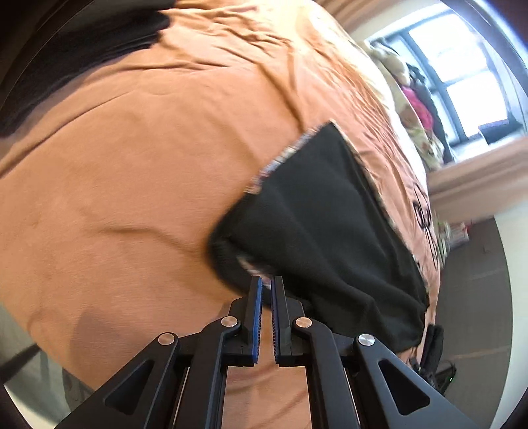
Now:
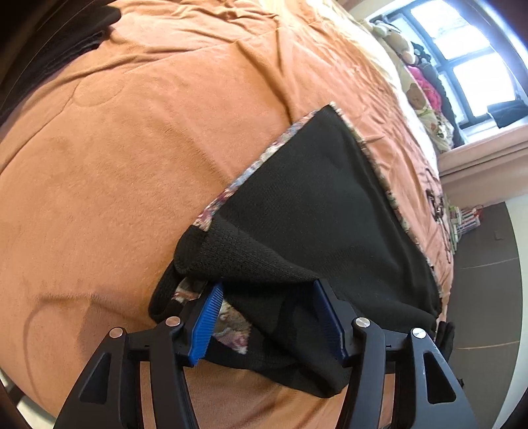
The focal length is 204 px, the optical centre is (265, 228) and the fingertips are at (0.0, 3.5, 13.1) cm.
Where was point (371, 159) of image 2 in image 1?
[362, 167]
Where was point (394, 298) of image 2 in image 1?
[384, 280]
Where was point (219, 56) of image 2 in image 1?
[248, 75]
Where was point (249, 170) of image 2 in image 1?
[275, 161]
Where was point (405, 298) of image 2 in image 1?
[393, 282]
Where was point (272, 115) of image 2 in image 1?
[288, 126]
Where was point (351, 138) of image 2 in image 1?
[347, 149]
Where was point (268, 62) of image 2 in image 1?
[284, 83]
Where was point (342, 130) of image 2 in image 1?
[340, 142]
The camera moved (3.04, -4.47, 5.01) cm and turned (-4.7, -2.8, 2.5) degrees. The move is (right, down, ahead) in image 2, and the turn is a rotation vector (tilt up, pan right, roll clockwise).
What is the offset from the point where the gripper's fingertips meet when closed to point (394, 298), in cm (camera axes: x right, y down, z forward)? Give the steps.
Same point in image 1: (384, 280)
Lens distortion: too large to triangulate
Depth by eye ≈ 23.4 cm
Right of the camera ≈ 18.2 cm
Down from the camera ≈ 9.9 cm
From the fingertips = (right, down, depth) - fingertips = (18.2, 9.9, 23.4) - (0.0, 3.5, 13.1) = (18.2, 6.4, 10.3) cm
Between the fingers? no
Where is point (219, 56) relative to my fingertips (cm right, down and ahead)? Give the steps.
Same point in image 1: (248, 75)
Lens distortion: too large to triangulate
Depth by eye ≈ 17.6 cm
Right of the camera ≈ -5.6 cm
Down from the camera ≈ -20.9 cm
From the fingertips = (right, down, depth) - fingertips = (-5.6, -20.9, 17.6) - (0.0, 3.5, 13.1) = (-5.6, -24.4, 4.5) cm
Between the fingers? no
